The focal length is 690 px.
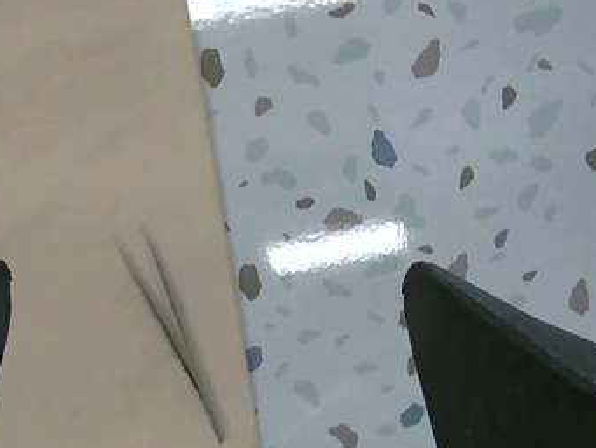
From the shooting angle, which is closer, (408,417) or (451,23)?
(451,23)

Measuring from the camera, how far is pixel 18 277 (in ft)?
1.193

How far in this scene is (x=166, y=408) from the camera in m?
0.389

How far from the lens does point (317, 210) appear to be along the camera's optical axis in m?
0.383

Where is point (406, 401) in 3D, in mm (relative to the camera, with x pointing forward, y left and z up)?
(412, -61, -103)

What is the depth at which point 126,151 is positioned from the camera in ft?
1.183

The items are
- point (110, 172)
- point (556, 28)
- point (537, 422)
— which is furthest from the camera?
point (556, 28)

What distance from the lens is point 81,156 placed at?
35.8 cm

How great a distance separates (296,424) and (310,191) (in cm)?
13.6

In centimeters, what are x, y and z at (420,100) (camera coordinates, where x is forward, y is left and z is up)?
(38.1, -6.5, 6.7)

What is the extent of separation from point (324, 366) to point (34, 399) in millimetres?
166

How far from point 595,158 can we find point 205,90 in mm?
219

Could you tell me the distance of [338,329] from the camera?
0.398 meters

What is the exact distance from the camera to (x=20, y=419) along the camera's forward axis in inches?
14.87

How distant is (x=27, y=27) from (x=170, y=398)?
218 millimetres

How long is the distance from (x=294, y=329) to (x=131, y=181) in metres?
0.124

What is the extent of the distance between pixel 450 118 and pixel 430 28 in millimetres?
49

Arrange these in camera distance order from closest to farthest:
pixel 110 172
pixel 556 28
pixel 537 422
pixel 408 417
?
pixel 537 422 < pixel 110 172 < pixel 556 28 < pixel 408 417

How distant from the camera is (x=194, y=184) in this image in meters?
0.369

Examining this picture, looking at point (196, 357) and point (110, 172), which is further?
point (196, 357)

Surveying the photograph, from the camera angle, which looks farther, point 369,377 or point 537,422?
point 369,377

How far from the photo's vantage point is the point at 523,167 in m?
0.396

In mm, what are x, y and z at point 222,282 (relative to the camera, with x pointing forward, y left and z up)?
(381, 42, -32)
